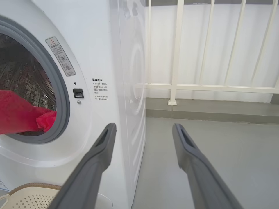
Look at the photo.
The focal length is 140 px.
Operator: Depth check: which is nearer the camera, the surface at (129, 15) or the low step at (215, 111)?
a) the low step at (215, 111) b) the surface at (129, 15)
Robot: b
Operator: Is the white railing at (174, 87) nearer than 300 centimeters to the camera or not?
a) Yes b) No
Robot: a
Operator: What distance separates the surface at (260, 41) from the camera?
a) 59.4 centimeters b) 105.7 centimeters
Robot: b
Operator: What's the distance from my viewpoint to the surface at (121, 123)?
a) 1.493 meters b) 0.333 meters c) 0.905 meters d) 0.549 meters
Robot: b
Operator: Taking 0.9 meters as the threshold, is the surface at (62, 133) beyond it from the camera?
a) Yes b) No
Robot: b
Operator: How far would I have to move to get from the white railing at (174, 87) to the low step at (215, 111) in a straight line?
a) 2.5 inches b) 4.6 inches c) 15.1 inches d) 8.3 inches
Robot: c
